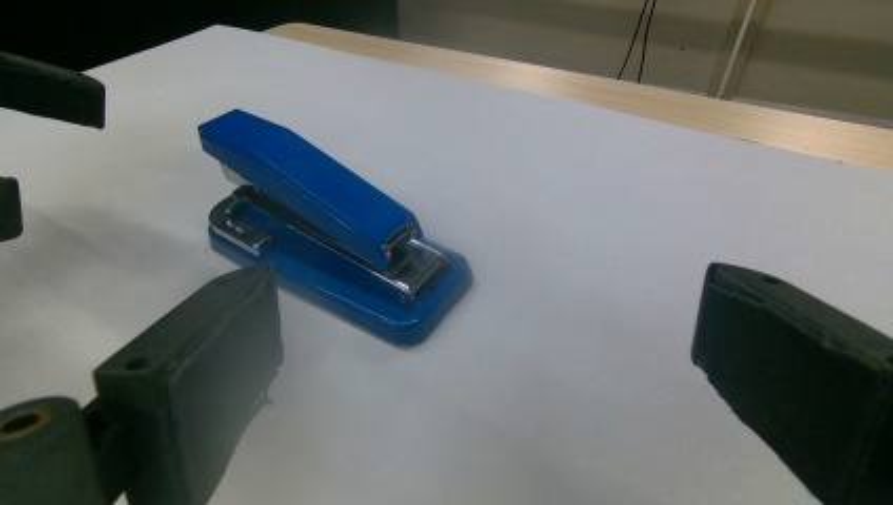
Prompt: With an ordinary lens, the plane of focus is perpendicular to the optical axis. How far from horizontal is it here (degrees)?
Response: 47

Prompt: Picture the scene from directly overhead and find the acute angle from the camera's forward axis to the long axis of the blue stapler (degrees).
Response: 59

